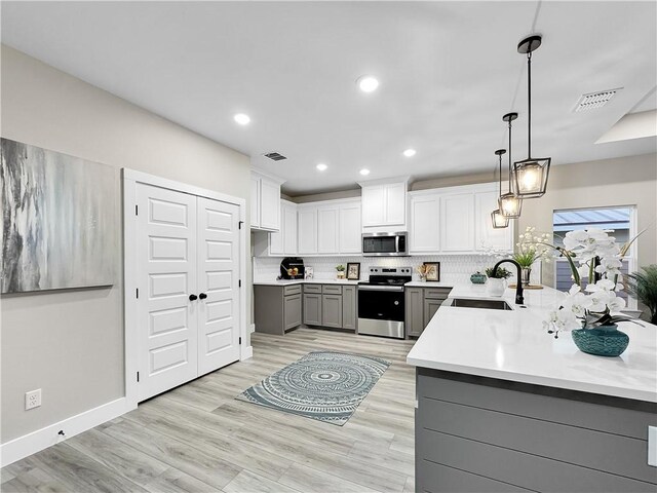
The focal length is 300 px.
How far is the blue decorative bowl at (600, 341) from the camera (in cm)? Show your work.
Edge pixels: (573, 341), (629, 340)
True size: about 22.4 cm
Size in the image = sqrt((629 - 573)^2 + (341 - 340)^2) = 56 px
Depth = focal length * true size / size in the image = 300 * 22.4 / 56 = 120.0 cm
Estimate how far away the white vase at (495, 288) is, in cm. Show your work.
Edge pixels: (485, 283), (506, 283)
True size: about 23.0 cm
Size in the image = 506 - 485 = 21 px
Depth = focal length * true size / size in the image = 300 * 23.0 / 21 = 328.6 cm
